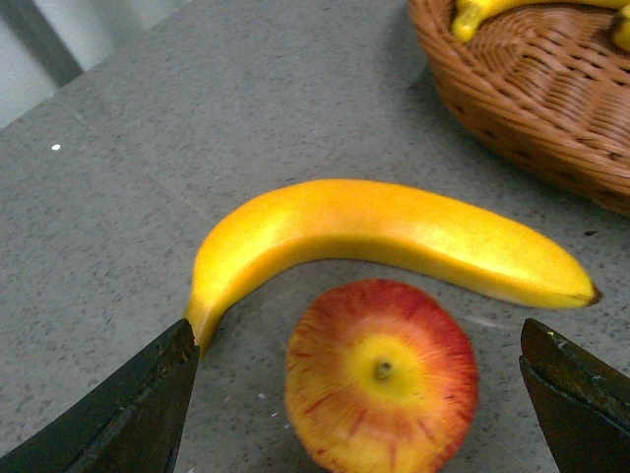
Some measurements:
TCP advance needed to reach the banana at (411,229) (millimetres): 82
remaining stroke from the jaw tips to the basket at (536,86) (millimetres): 179
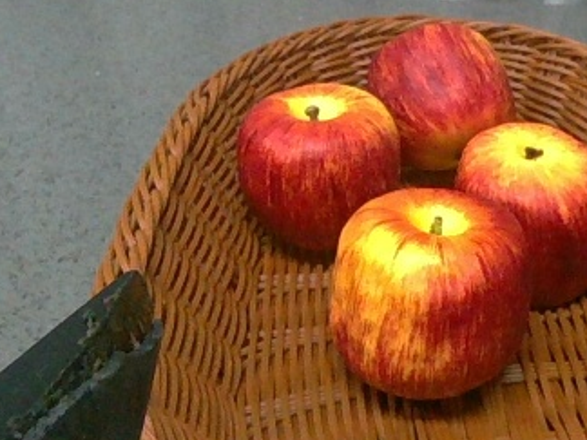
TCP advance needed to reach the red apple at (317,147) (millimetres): 171
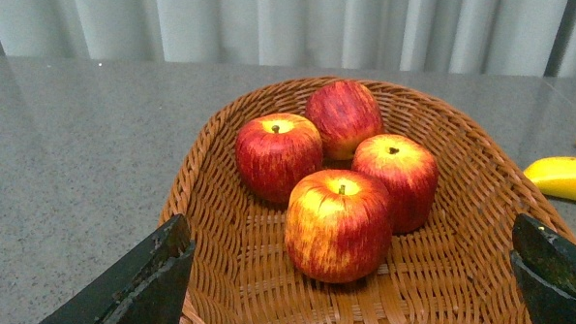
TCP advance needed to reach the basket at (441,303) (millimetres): 81
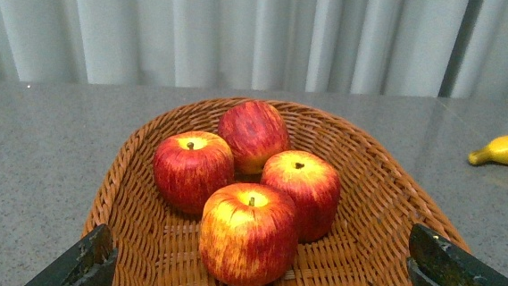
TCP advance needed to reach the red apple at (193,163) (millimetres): 171
